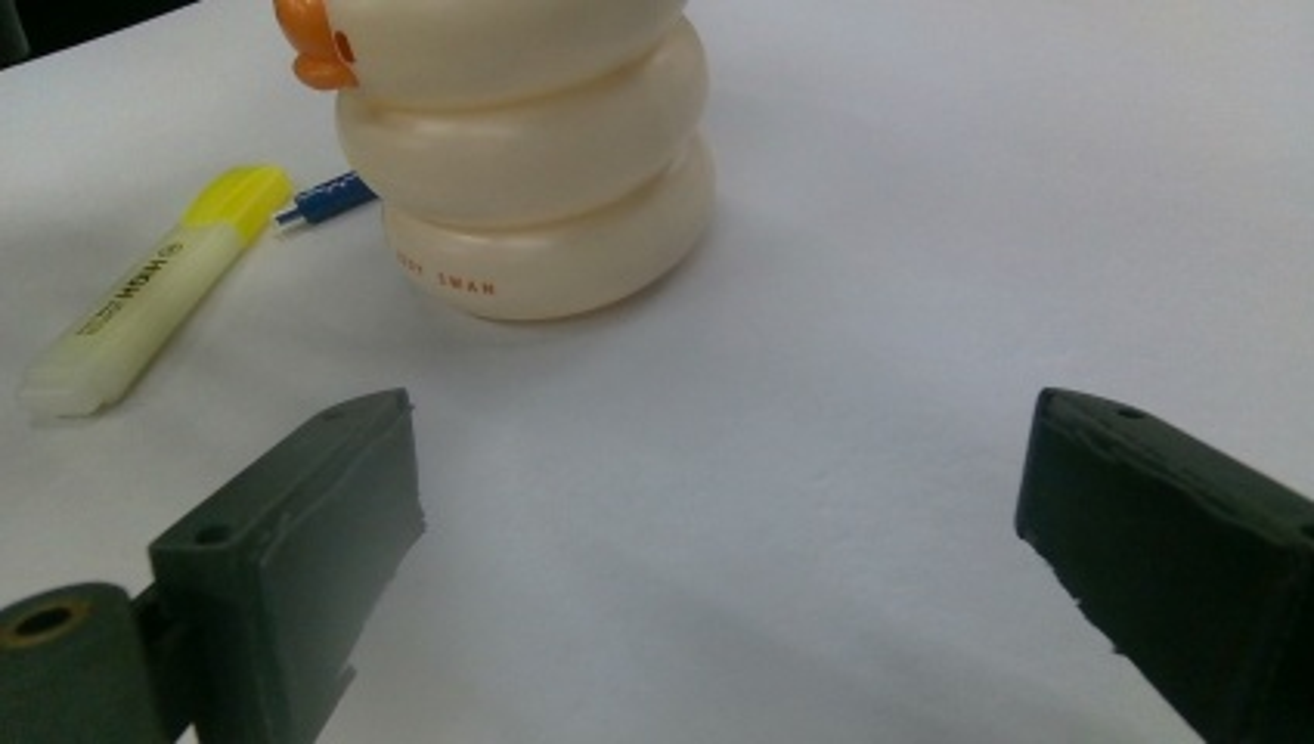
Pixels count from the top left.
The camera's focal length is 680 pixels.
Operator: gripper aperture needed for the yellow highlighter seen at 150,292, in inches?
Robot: 1
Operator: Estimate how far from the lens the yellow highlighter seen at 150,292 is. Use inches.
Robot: 8
